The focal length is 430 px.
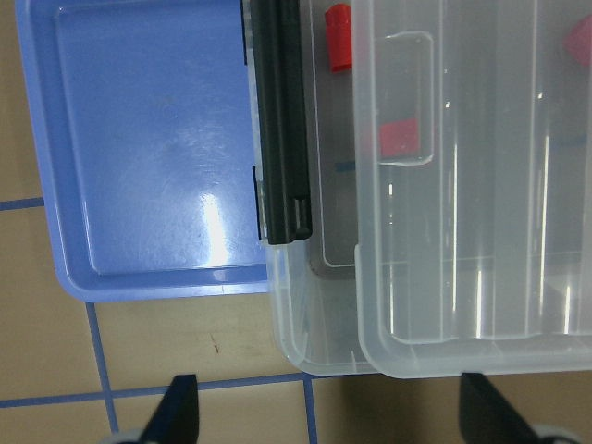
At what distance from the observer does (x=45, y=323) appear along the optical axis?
1.634 feet

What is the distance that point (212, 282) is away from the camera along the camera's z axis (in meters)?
0.47

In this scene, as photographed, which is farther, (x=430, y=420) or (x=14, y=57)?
(x=430, y=420)

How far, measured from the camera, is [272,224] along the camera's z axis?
0.30m

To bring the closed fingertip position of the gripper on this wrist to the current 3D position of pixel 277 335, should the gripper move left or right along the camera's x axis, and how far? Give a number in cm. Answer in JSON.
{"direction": "left", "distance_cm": 2.8}

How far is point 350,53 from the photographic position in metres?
0.41

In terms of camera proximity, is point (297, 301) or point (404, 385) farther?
point (404, 385)

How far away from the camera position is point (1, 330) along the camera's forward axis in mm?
501

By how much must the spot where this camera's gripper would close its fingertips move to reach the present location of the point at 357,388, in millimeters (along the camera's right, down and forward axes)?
(56, 139, 347)

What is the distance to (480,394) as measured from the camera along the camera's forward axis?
129mm

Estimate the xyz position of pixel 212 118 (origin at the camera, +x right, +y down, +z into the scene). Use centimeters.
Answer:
(-9.3, -10.9, 45.5)

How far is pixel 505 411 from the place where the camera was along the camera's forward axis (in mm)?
118

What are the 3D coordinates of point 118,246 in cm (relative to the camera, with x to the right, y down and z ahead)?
(-20.3, 2.8, 48.0)

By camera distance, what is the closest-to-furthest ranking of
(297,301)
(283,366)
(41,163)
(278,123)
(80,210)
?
(278,123)
(297,301)
(41,163)
(80,210)
(283,366)

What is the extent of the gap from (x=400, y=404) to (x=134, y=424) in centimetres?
32.1

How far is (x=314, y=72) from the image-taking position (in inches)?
17.49

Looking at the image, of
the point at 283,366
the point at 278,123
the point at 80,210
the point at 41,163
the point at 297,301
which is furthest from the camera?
the point at 283,366

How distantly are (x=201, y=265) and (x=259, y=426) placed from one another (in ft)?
0.69

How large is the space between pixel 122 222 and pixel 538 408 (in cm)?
53.2

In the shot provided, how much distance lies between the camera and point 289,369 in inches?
19.85

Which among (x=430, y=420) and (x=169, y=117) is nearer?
(x=169, y=117)

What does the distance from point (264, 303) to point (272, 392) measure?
0.365ft

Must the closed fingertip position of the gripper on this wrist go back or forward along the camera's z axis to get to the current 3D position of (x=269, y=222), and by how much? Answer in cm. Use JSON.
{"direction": "forward", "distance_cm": 13.7}

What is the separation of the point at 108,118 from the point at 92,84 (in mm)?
39

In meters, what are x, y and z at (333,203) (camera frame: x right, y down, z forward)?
(0.037, -0.019, 0.468)

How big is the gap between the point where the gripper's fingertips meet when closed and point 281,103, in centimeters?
18.9

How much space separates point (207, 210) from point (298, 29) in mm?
241
